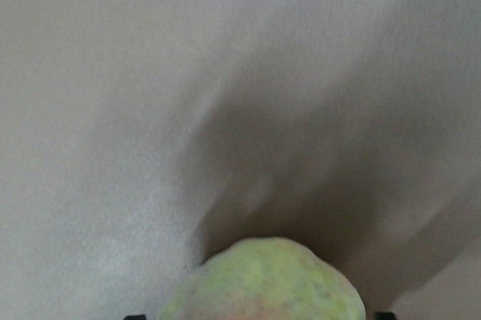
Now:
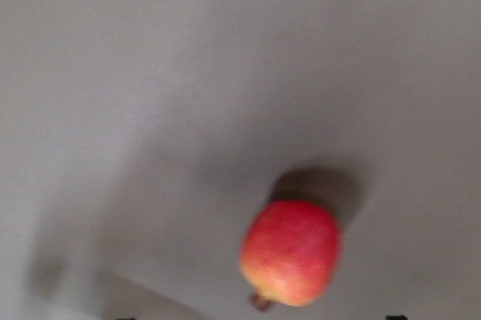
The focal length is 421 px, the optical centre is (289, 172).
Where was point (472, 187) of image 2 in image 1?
out of view
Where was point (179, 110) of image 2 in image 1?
[151, 293]
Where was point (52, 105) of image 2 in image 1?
out of view
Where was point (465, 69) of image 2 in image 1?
out of view
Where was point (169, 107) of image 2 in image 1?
[135, 286]
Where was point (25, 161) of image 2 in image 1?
out of view
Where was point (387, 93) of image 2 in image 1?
out of view
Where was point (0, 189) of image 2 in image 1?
out of view
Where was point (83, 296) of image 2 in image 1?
out of view
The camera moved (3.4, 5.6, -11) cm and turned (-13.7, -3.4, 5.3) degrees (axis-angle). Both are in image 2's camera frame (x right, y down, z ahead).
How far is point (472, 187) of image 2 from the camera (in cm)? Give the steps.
In image 1: out of view, so can't triangulate
Depth ≈ 30.6 cm
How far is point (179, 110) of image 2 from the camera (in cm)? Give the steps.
In image 1: (151, 293)
Lens distortion: small
Without the rotation = (151, 293) rotated by (13.7, 3.4, -5.3) degrees = (190, 198)
Disparity in y = 198 − 110 = 88 px
Pixels from centre = 198 − 172 = 26 px
Depth = (focal length × move down − pixels from centre × move ahead) / disparity = (421 × 5.6 − 26 × (-11)) / 88 = (2357.6 − (-286)) / 88 = 2643.6 / 88 = 30.0 cm
